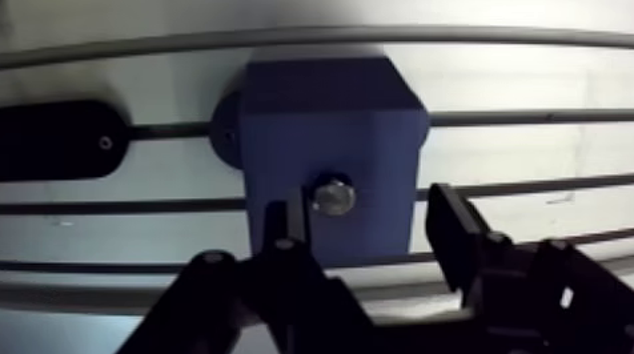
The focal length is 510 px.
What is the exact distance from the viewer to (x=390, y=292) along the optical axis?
346 millimetres

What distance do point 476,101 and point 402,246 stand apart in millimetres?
99

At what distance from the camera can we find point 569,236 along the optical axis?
1.115ft

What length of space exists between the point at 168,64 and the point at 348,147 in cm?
11.2

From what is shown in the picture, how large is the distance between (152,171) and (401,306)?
0.624 feet

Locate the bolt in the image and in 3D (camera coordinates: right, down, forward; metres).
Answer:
[334,196], at (0.007, 0.008, 0.212)

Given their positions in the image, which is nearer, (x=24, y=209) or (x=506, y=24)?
(x=506, y=24)

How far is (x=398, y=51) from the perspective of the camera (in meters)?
0.261

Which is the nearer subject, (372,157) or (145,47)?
(372,157)

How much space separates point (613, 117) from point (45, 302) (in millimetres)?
414

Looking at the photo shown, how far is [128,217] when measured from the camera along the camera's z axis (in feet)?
0.991

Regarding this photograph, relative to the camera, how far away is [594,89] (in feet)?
0.919

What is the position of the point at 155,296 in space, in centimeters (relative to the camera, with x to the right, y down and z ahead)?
(-11.1, 8.4, 33.6)

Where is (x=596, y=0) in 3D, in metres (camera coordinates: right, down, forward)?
(0.163, -0.099, 0.251)

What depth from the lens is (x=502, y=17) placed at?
0.835 feet

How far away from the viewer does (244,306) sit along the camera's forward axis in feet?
0.417

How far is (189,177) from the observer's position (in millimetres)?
290

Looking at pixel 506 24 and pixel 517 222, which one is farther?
pixel 517 222
